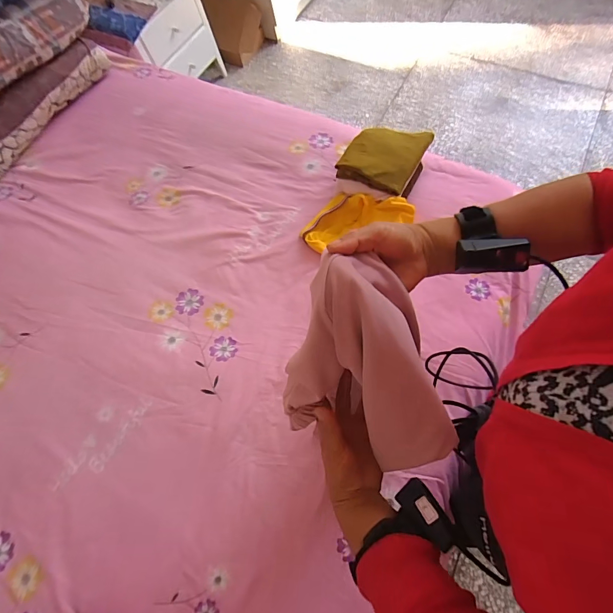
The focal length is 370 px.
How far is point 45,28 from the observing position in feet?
3.65

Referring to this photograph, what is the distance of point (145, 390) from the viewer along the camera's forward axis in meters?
0.88

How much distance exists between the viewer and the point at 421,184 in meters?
0.99

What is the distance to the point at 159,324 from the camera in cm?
93.5

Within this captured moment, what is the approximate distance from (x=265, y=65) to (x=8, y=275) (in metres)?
1.61

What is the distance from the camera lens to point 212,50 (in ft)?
6.04

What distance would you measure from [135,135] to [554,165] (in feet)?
5.32

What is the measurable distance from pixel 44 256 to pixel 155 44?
1.07 metres

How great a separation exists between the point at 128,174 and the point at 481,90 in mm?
1614

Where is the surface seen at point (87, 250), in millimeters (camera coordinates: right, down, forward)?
(-557, -148, 1034)

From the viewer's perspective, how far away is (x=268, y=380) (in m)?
0.86

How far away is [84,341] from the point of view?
93.2cm

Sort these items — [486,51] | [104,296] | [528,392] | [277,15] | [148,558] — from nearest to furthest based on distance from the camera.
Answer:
[528,392] < [148,558] < [104,296] < [486,51] < [277,15]

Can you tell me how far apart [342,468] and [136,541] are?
58.1cm

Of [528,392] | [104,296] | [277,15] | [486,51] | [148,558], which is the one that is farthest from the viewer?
[277,15]

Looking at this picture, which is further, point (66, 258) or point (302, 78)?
point (302, 78)

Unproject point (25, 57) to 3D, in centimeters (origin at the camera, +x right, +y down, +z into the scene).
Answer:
(-75.9, -68.9, 109.6)

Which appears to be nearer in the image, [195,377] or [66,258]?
[195,377]

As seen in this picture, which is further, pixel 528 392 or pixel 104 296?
pixel 104 296

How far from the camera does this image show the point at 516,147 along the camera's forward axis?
1.55m

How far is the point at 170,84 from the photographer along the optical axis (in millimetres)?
1249

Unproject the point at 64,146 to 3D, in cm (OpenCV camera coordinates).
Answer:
(-73.3, -49.8, 122.6)

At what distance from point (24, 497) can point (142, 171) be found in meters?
0.84
